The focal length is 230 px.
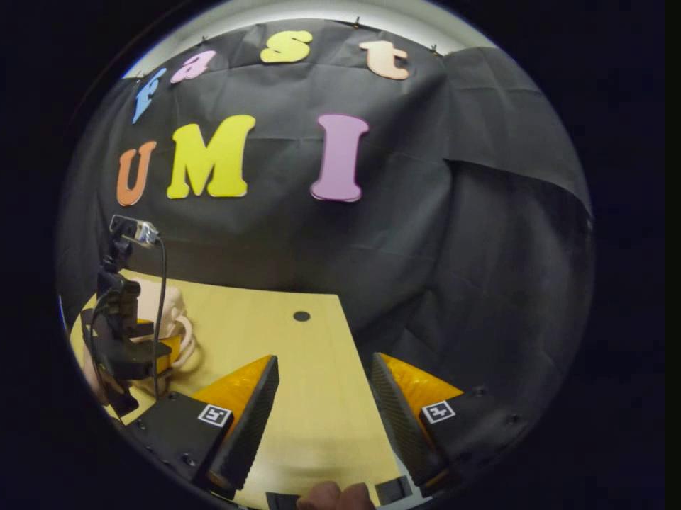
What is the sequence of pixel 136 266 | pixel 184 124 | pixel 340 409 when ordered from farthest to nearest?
pixel 136 266 > pixel 184 124 > pixel 340 409

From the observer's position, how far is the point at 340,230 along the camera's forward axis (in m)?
0.755

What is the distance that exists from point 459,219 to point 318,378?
789 millimetres

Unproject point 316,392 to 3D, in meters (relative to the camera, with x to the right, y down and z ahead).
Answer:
(-0.046, 0.334, 0.389)

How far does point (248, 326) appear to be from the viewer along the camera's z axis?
0.571m

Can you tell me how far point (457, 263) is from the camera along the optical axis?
794mm

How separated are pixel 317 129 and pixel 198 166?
42.9cm

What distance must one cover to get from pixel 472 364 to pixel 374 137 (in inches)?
40.12

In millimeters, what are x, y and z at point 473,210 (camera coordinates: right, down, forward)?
(505, -191, 716)

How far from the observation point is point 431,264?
0.894m

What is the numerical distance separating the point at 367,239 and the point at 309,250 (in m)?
0.211

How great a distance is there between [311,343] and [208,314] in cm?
33.9

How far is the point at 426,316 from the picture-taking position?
3.056 feet

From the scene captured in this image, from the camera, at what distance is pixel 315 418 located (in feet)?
1.037

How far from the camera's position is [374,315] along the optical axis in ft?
3.042

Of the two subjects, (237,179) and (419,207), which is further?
(419,207)

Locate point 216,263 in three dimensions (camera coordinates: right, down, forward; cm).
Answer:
(-45.9, 3.3, 72.8)

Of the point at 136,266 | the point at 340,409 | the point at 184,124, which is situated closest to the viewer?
the point at 340,409

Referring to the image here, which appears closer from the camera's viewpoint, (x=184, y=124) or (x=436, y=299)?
(x=184, y=124)

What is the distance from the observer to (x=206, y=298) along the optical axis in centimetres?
65.9

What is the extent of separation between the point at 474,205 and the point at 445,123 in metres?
0.417

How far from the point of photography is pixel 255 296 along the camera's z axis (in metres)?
0.745
